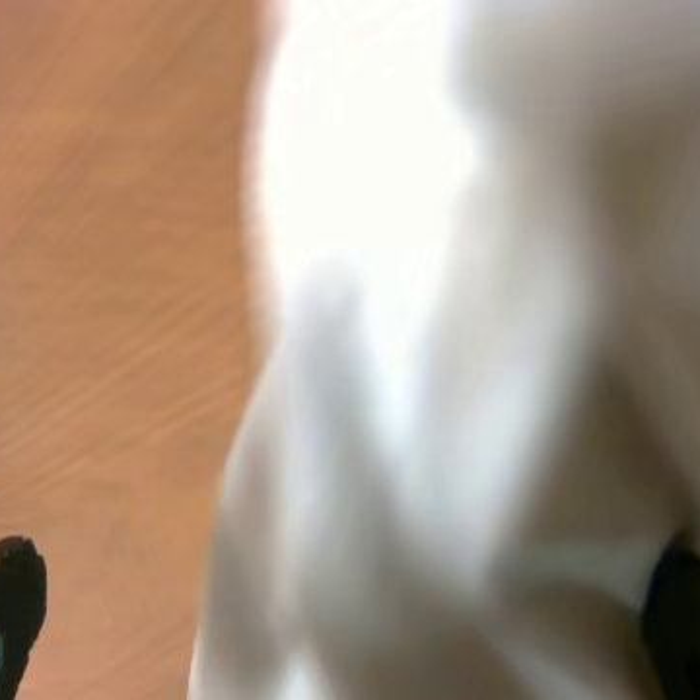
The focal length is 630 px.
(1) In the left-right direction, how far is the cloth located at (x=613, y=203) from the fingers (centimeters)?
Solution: right by 4.7 cm
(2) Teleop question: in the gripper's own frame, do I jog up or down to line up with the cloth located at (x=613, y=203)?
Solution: up
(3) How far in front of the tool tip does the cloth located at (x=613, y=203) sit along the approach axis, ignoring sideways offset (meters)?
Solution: 0.041 m
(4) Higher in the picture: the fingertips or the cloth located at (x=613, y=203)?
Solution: the cloth located at (x=613, y=203)
